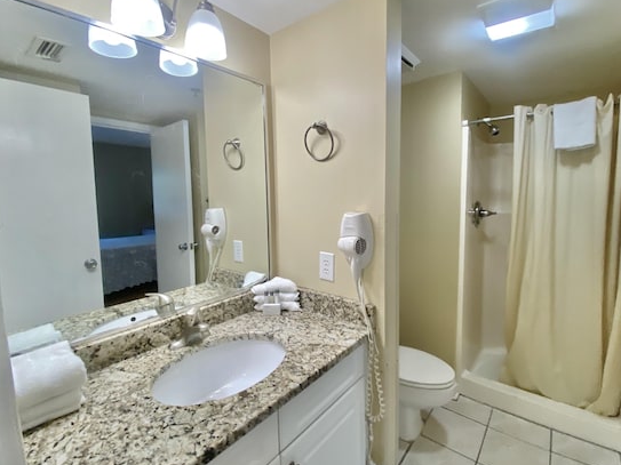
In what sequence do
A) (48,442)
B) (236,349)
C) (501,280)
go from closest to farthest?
(48,442) → (236,349) → (501,280)

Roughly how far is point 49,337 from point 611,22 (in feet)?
8.23

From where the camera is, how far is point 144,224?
3.83ft

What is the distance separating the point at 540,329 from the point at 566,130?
4.10 feet

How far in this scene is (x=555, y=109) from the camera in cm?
170

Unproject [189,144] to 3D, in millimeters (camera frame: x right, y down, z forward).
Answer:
(-500, -371, 1291)

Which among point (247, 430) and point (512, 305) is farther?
point (512, 305)

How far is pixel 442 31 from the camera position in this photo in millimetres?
1408

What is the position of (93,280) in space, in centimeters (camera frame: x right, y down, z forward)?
(-71, 15, 105)

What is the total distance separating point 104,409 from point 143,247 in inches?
21.1

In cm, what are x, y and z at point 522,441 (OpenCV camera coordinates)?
(122, 120, 171)

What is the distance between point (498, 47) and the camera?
5.04ft

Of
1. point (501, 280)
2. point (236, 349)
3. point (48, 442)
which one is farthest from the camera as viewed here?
point (501, 280)

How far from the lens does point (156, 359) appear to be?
3.46 ft

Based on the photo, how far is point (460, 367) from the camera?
212 cm

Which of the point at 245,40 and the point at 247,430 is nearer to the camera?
the point at 247,430

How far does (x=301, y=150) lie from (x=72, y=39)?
0.85 m

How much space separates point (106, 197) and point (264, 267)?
74 cm

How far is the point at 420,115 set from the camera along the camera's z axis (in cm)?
210

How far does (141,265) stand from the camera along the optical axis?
117 cm

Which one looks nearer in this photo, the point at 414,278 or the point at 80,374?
the point at 80,374

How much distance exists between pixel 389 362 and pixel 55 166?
140 cm

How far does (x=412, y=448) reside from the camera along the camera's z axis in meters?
1.73
